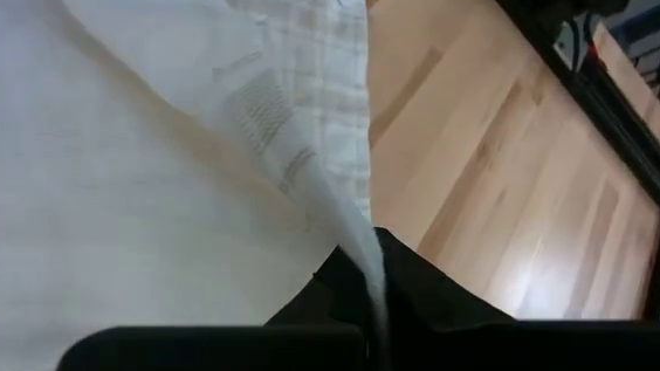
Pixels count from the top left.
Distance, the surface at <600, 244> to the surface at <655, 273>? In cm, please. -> ~11.7 centimetres
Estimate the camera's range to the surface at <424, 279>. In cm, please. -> ~7.3 centimetres
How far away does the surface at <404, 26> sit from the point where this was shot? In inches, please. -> ~15.8 inches
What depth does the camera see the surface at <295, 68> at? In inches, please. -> ~12.9 inches
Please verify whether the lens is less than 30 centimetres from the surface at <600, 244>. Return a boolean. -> false
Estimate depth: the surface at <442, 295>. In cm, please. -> ~6.7 centimetres
